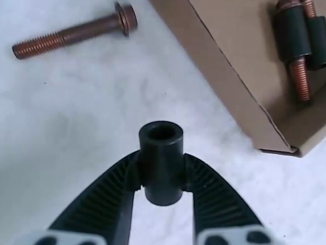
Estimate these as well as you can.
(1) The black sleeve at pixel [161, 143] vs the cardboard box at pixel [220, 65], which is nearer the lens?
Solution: The black sleeve.
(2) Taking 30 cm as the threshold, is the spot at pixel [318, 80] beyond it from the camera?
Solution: No.
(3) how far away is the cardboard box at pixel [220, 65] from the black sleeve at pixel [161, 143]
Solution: 7.6 cm.
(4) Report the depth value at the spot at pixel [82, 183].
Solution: 15.8 cm.
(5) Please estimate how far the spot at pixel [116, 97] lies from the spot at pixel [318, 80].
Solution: 16.5 cm.
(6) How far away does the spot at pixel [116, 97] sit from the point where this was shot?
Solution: 16.8 cm.
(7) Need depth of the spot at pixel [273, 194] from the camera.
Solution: 18.5 cm.
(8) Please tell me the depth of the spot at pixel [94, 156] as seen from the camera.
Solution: 16.1 cm.
